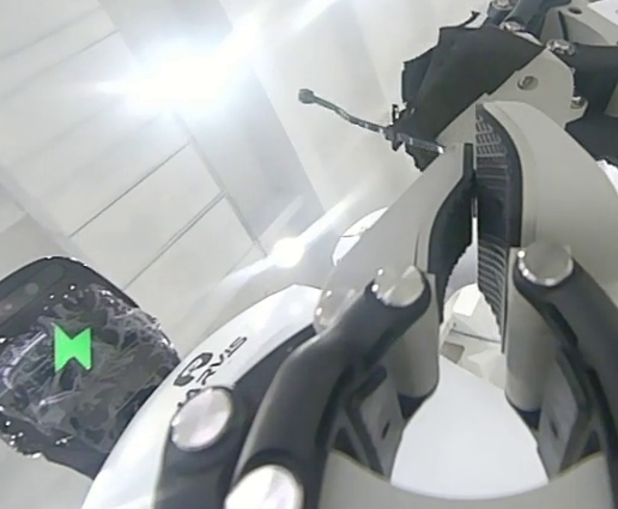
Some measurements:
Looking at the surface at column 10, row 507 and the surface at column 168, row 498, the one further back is the surface at column 10, row 507.
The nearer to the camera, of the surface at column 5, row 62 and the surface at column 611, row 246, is the surface at column 611, row 246.
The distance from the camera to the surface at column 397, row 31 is 5.76 m.
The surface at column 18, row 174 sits 4.55 m from the camera.
